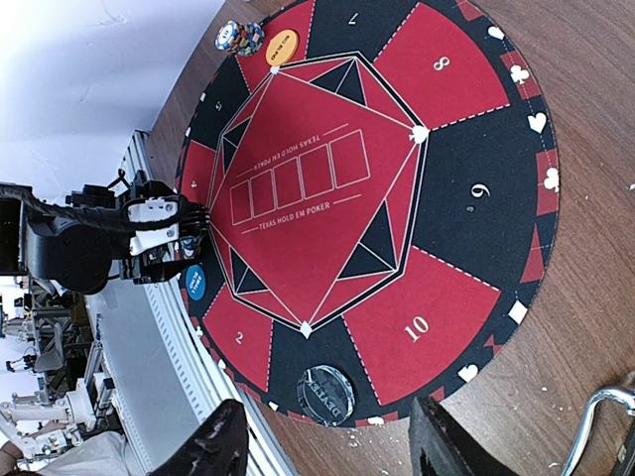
Euclidean distance the point at <218, 440> to the point at <93, 90> (centimetres) = 68.0
excess range of the point at <424, 108> relative to the point at <508, 254> (centimetres) = 4.2
estimated depth of the point at <283, 95> (centimetres) = 34.6
sensor-to-point at <218, 440> distance (centimetres) = 7.2
distance from camera to the point at <93, 90> (centimetres) = 50.3
